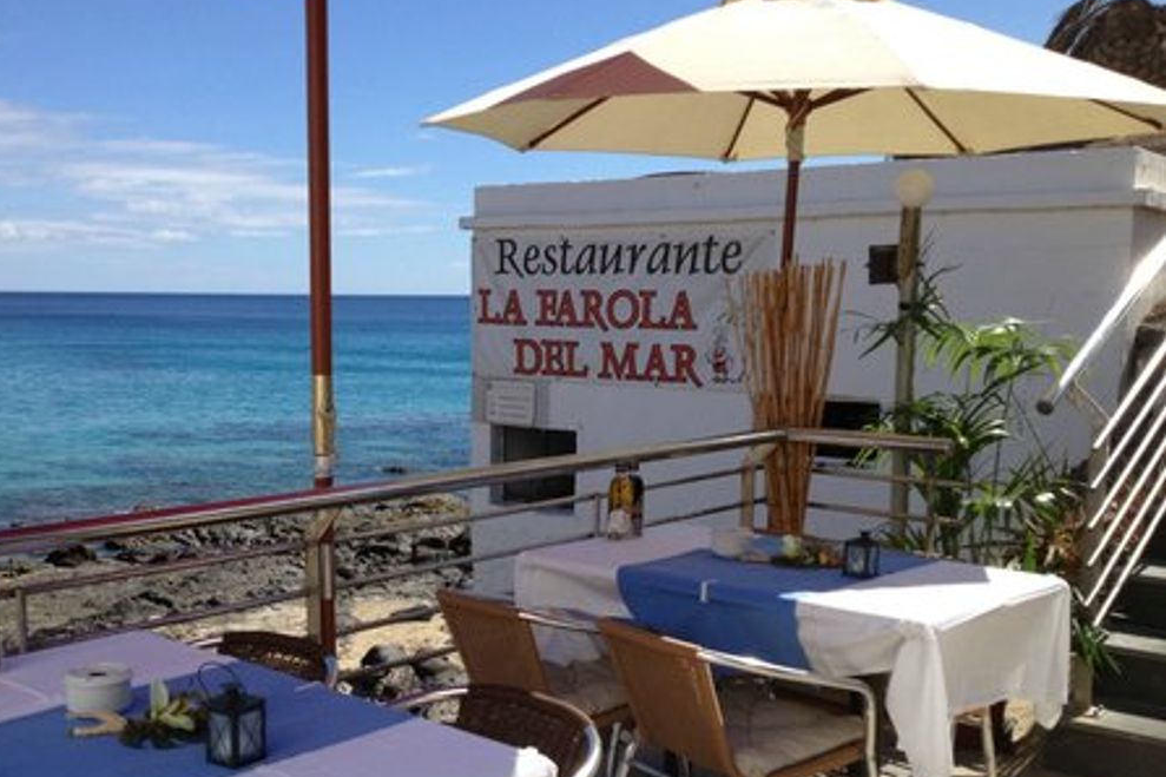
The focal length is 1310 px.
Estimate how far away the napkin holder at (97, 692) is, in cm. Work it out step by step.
Endpoints: (63, 689), (131, 689)
True size ≈ 13.2 cm
Size in pixels = 131 − 63 = 68 px
Depth = focal length × true size / size in pixels = 1310 × 13.2 / 68 = 254.3 cm
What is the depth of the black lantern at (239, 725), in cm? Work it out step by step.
Endpoints: (235, 683), (235, 769)
True size ≈ 15.0 cm
Size in pixels = 769 − 683 = 86 px
Depth = focal length × true size / size in pixels = 1310 × 15.0 / 86 = 228.5 cm
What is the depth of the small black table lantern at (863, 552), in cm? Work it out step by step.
Endpoints: (862, 530), (862, 579)
True size ≈ 14.5 cm
Size in pixels = 579 − 530 = 49 px
Depth = focal length × true size / size in pixels = 1310 × 14.5 / 49 = 387.7 cm
